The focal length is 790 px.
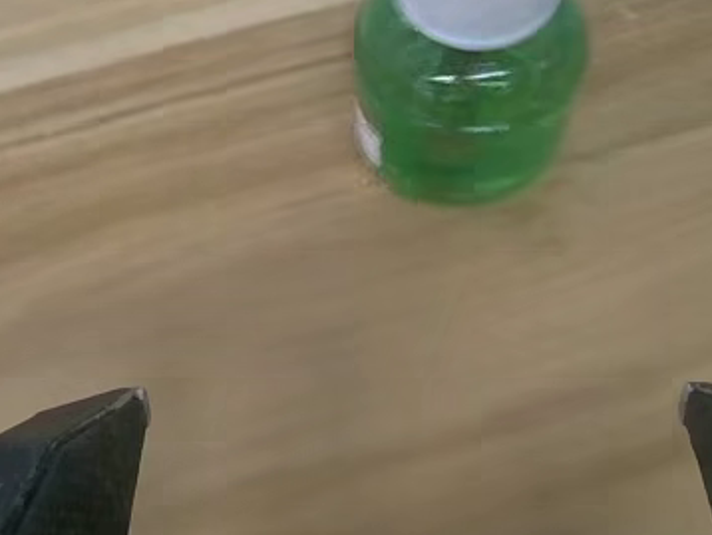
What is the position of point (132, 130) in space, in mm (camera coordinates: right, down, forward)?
(-58, -35, 207)

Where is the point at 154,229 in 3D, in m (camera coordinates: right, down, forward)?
(-0.049, -0.009, 0.191)

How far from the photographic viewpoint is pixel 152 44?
0.719ft

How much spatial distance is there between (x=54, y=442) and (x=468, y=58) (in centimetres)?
11.1

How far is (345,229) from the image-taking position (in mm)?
191

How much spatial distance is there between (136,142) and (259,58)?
4.0 centimetres

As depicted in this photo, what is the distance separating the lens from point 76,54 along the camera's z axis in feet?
0.715

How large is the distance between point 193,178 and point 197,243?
0.019 m

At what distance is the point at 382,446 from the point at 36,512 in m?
0.107

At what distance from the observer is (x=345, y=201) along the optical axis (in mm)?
195

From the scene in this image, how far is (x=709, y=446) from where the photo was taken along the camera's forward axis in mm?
96

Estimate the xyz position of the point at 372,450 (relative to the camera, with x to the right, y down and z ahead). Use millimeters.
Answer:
(4, 39, 165)

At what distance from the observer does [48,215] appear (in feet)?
0.635

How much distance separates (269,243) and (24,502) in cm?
12.7

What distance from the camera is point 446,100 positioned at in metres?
0.162

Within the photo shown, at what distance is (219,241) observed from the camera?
0.189m

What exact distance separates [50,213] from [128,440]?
0.117 metres

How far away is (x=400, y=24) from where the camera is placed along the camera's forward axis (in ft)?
0.526
